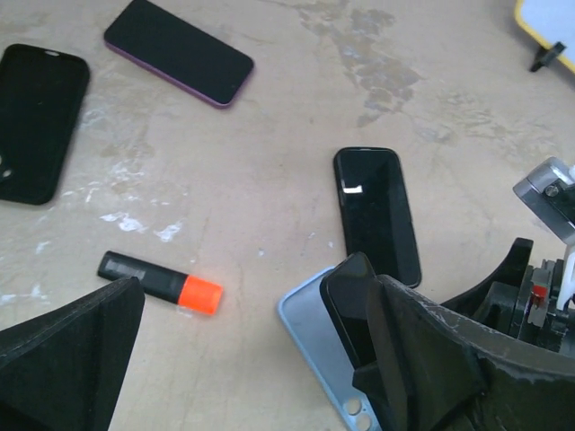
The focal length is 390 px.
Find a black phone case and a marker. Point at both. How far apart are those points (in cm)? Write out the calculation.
Black phone case: at (24, 126), depth ≈ 34.3 cm
Marker: at (191, 292), depth ≈ 32.8 cm
Gap across the image ≈ 21.2 cm
Depth gap = 34.3 - 32.8 = 1.5 cm
Distance = sqrt(gap across the image^2 + depth gap^2) = sqrt(21.2^2 + 1.5^2) = 21.3 cm
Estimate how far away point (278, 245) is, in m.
0.372
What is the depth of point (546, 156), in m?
0.476
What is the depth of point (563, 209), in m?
0.188
